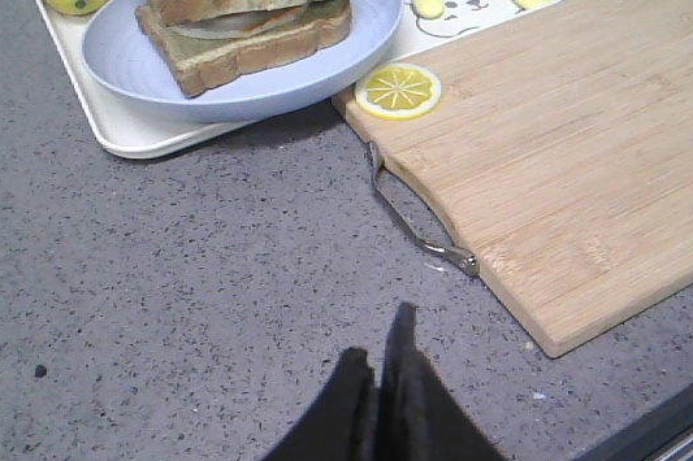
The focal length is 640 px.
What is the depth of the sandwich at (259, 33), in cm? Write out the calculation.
True size ≈ 14.6 cm
Endpoints: (144, 33), (347, 33)
Size in pixels = 347 − 144 = 203 px
Distance from the camera = focal length × true size / size in pixels = 640 × 14.6 / 203 = 46.0 cm
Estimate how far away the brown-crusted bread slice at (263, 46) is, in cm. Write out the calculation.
True size ≈ 12.0 cm
Endpoints: (159, 51), (335, 43)
Size in pixels = √((335 − 159)² + (51 − 43)²) = 176 px
Distance from the camera = focal length × true size / size in pixels = 640 × 12.0 / 176 = 43.6 cm
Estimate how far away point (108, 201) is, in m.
0.389
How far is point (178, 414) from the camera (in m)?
0.296
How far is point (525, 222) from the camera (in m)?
0.344
